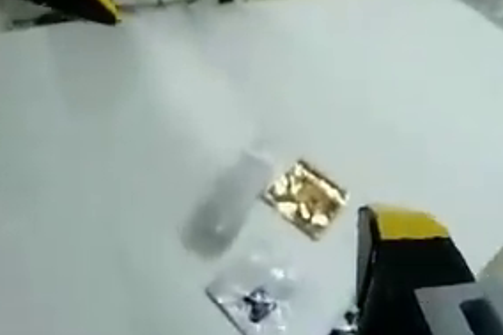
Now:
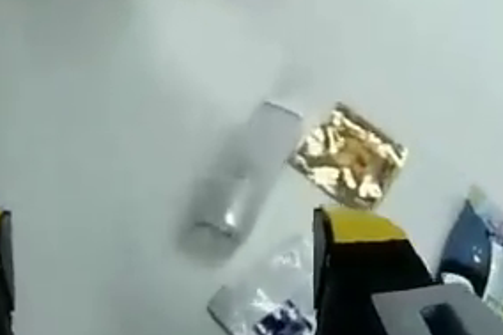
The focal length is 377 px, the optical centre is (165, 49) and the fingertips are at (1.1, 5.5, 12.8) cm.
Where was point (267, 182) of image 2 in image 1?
[244, 209]
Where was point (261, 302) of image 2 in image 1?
[242, 287]
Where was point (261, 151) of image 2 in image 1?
[242, 186]
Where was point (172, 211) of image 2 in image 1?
[178, 222]
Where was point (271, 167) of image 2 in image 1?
[248, 199]
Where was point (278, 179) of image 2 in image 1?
[252, 208]
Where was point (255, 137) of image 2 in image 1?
[239, 175]
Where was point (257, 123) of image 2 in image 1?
[240, 166]
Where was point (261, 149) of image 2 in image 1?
[242, 185]
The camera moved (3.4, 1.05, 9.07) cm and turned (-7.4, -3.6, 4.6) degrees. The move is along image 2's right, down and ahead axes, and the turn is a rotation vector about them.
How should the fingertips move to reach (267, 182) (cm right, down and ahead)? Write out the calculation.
Match in image 1: (244, 209)
Lens distortion: too large to triangulate
Depth by eye ≈ 17.5 cm
Right of the camera ≈ 5.1 cm
Down from the camera ≈ 6.6 cm
From the fingertips = (right, down, depth) − fingertips = (5.1, 6.6, 17.5) − (1.1, 5.5, 12.8) = (4.0, 1.1, 4.7) cm
If I closed now, would that point be between the fingertips? no
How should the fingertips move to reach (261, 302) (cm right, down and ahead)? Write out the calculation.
Match in image 1: (242, 287)
Lens distortion: significant, but it mostly cancels in the depth
Without the rotation = (242, 287) rotated by (7.4, 3.6, -4.6) degrees = (277, 220)
Parallax in y = 220 − 302 = -82 px
Pixels from centre = 220 − 49 = 171 px
Depth = (focal length × move down − pixels from centre × move ahead) / parallax = (377 × 1.05 − 171 × 9.07) / (-82) = (395.85 − 1550.97) / (-82) = -1155.12 / (-82) = 14.1 cm
Right of the camera ≈ 4.4 cm
Down from the camera ≈ 11.7 cm
From the fingertips = (right, down, depth) − fingertips = (4.4, 11.7, 14.1) − (1.1, 5.5, 12.8) = (3.3, 6.2, 1.3) cm
If I closed now, would that point be between the fingertips? no
